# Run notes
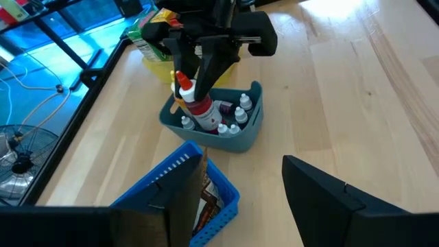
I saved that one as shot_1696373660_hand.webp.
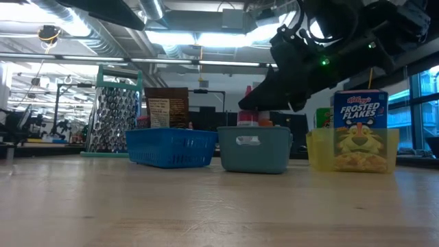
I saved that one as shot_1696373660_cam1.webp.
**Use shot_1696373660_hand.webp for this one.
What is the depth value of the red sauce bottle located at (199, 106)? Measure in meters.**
0.293 metres

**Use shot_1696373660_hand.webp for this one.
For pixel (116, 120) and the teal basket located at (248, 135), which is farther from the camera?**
Pixel (116, 120)

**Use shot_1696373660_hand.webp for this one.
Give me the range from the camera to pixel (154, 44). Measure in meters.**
0.336 metres

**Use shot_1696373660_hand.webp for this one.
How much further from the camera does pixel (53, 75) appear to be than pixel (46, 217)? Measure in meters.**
3.078 metres

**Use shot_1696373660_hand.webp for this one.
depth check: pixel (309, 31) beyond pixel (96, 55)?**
No

